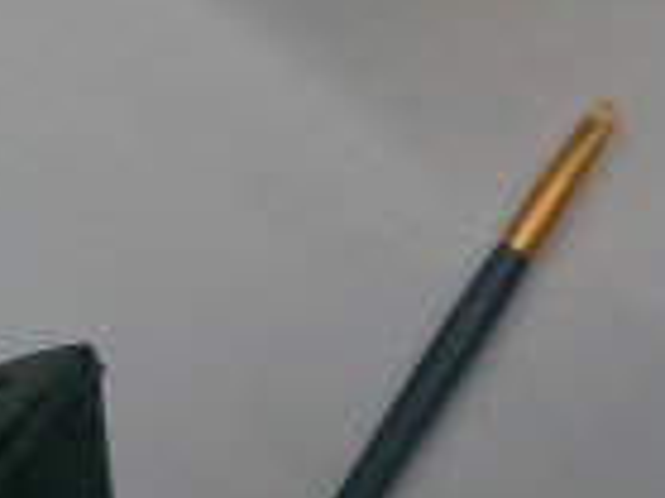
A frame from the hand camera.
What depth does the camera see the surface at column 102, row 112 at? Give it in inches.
About 8.4 inches.
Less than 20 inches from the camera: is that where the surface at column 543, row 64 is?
Yes
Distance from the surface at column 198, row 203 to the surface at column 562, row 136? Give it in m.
approx 0.073 metres
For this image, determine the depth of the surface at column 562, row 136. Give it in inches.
About 8.3 inches.
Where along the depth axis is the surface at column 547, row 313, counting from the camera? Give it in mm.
Somewhere near 191 millimetres.
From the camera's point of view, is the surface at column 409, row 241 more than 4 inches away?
Yes
